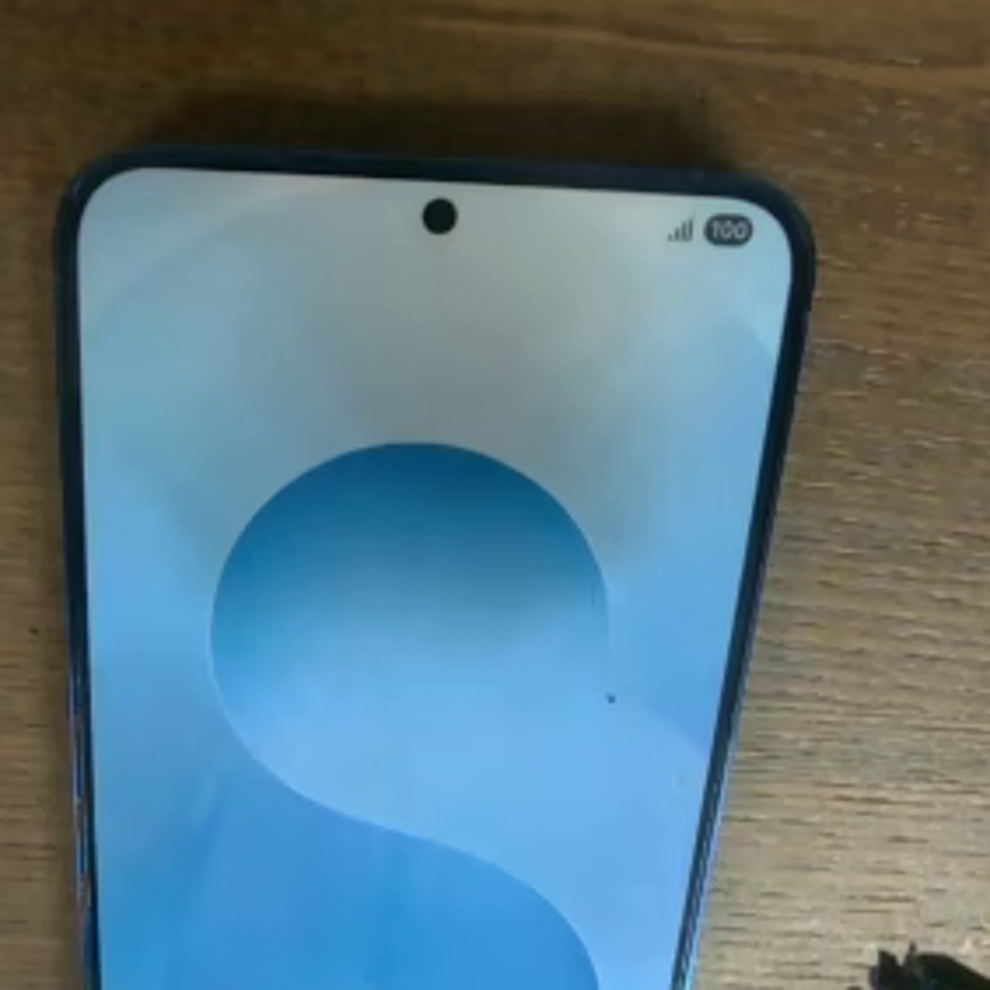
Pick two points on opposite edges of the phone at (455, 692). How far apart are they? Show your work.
True size ≈ 7.6 cm
Endpoints: (75, 692), (736, 692)
Size in pixels = 736 - 75 = 661 px
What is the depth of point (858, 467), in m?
0.13
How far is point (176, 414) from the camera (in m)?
0.12
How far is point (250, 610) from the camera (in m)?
0.13
